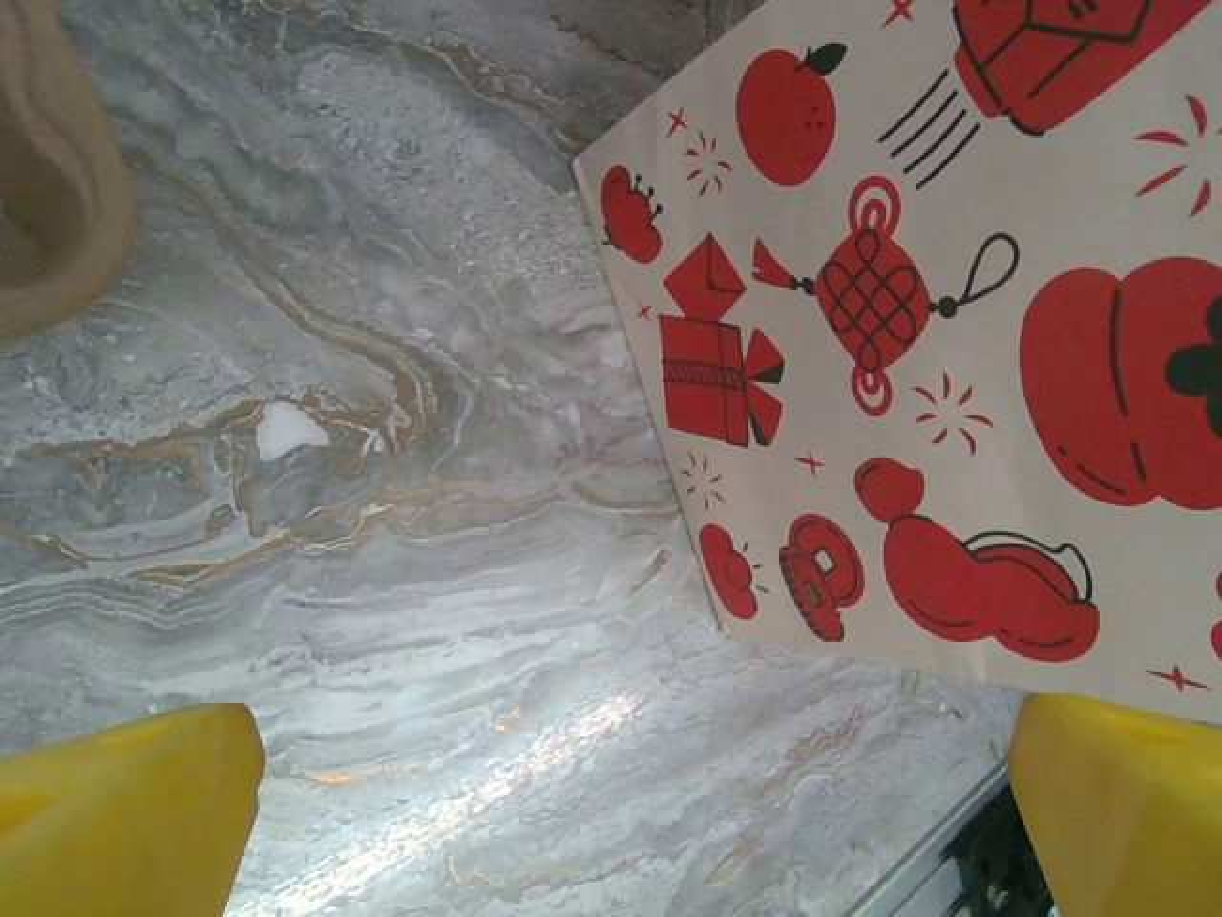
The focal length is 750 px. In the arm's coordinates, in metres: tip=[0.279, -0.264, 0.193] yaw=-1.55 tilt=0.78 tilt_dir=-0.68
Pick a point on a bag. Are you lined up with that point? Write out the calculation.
Bag: pixel (917, 325)
Where the gripper would land if lowered vertically: (336, 624)
Error right in the image ~ 0.121 m
Error up in the image ~ 0.085 m
Image right, in the arm's axes = (cos(yaw), sin(yaw)) = (cos(-1.55), sin(-1.55)) = (0.021, -1.000)
Image up, in the arm's axes = (-sin(yaw), cos(yaw)) = (1.000, 0.021)
Move = error right * image right + error up * image up = 0.121 * (0.021, -1.000) + 0.085 * (1.000, 0.021) = (0.088, -0.119) m
New position = tip + move = (0.279, -0.264) + (0.088, -0.119) = (0.367, -0.383) m
Distance to move = sqrt(0.088**2 + (-0.119)**2) = 0.148 m
Lined up (within 0.02 m)? 0.148 >= 0.02, so no
